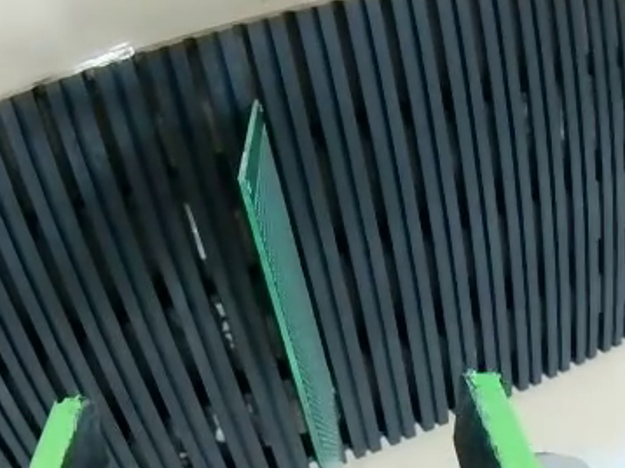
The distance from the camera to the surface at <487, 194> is 22.7 cm.
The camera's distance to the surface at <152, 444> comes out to 22.6 cm.
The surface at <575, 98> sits 22.3 cm from the camera.
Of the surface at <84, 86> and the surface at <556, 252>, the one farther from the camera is the surface at <556, 252>.
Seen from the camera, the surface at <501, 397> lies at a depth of 12.2 cm.
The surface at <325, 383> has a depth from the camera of 22.9 cm.
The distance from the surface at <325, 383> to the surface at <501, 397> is 11.5 cm.
